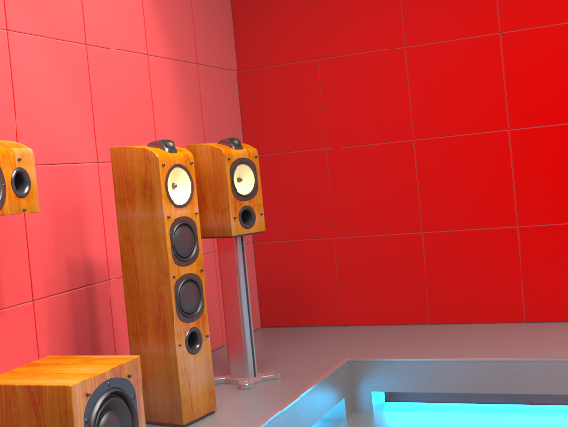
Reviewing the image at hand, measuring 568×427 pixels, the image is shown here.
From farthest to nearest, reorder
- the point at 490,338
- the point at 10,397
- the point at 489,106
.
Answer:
the point at 489,106 > the point at 490,338 > the point at 10,397

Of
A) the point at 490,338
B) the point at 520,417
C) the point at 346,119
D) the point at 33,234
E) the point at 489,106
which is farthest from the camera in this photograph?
the point at 346,119

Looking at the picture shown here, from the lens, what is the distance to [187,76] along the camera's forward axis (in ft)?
14.4

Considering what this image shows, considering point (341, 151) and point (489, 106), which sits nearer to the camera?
point (489, 106)

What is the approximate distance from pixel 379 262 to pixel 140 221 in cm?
193

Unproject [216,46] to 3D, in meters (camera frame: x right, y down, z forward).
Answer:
(-0.37, -0.93, 4.74)

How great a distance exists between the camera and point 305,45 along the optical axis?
15.8ft

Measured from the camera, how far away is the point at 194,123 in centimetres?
444

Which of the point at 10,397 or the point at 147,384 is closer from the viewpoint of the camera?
the point at 10,397

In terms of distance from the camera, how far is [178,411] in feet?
10.3

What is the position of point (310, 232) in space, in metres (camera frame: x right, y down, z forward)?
(0.15, 0.11, 4.88)

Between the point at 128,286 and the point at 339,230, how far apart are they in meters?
1.84

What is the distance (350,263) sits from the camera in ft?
15.8

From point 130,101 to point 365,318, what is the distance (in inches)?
72.2

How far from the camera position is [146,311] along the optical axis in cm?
317

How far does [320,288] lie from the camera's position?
4.89 meters

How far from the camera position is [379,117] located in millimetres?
4680

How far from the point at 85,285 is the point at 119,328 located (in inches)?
12.0

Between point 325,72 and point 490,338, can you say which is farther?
point 325,72

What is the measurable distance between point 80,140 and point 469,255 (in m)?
2.16

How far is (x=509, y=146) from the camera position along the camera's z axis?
444cm

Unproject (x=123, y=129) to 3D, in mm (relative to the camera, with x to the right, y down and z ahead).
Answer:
(-715, -374, 3812)

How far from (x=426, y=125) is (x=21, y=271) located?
2355mm
